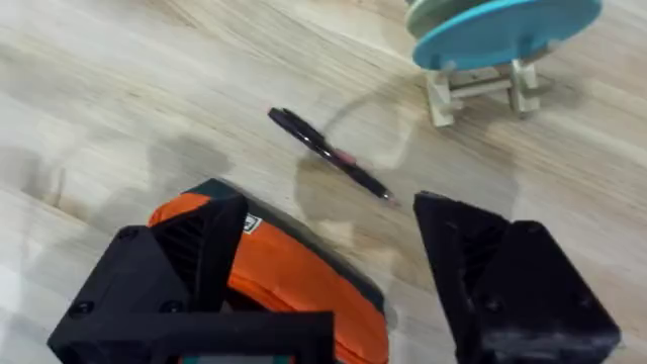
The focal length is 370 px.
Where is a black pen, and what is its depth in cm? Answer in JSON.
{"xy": [329, 153], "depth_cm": 33.5}
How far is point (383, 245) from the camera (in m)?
0.345
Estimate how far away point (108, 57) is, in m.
0.361
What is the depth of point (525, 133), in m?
0.315
